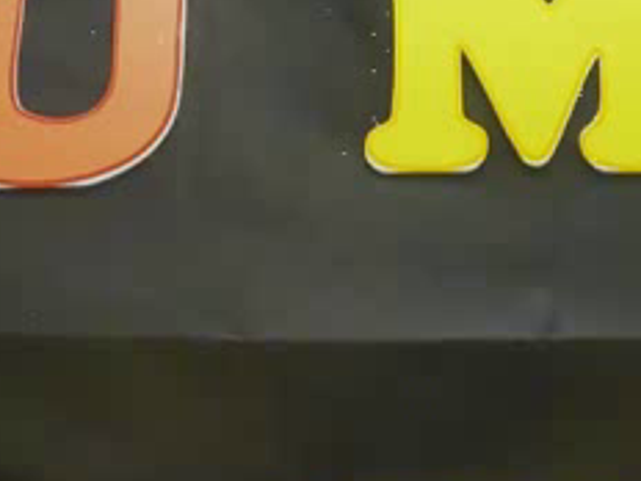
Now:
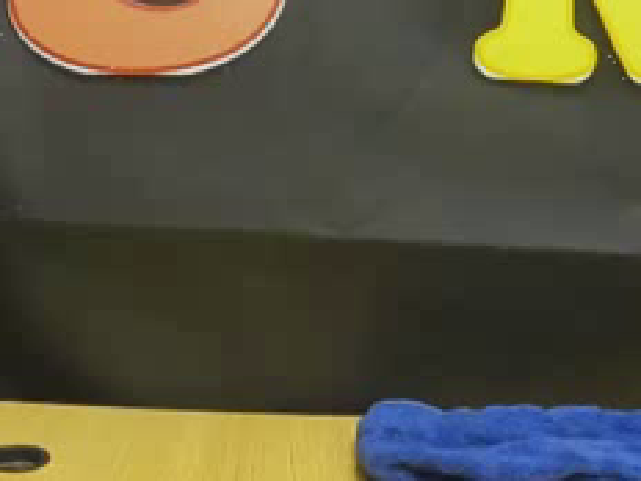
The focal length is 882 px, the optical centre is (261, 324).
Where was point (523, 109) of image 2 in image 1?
[418, 200]
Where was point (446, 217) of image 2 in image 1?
[343, 310]
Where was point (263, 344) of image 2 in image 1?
[173, 442]
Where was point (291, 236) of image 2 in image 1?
[193, 337]
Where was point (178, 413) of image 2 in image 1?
out of view
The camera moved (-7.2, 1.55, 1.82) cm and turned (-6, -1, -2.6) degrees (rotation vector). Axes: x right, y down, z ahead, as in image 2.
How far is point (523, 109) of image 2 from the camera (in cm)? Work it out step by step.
Same point in image 1: (418, 200)
Lens distortion: too large to triangulate
Estimated depth ≈ 73.1 cm
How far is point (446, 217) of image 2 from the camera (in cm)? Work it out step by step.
Same point in image 1: (343, 310)
Lens distortion: too large to triangulate
Estimated depth ≈ 75.0 cm
